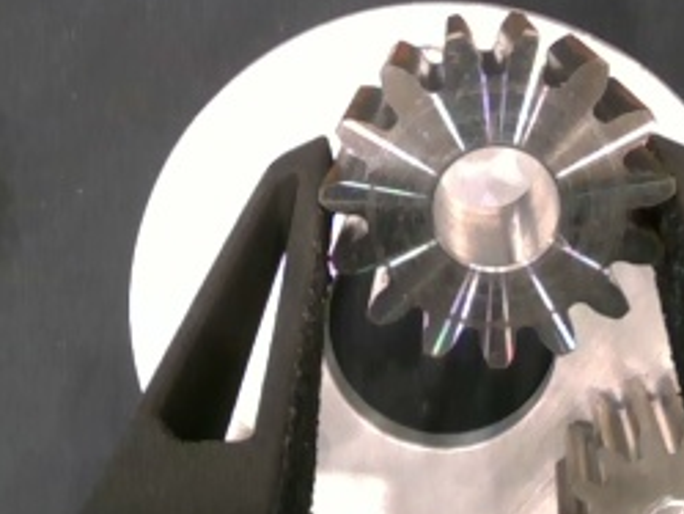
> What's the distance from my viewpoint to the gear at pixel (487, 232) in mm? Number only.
106
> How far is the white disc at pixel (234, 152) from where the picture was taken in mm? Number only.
189
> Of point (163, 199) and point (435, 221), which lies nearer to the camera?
point (435, 221)
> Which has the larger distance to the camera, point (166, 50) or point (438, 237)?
point (166, 50)
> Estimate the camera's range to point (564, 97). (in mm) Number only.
102
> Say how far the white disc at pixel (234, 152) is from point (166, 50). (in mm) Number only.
29
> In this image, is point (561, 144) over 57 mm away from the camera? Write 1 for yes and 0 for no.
1
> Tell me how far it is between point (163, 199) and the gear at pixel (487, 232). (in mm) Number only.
105
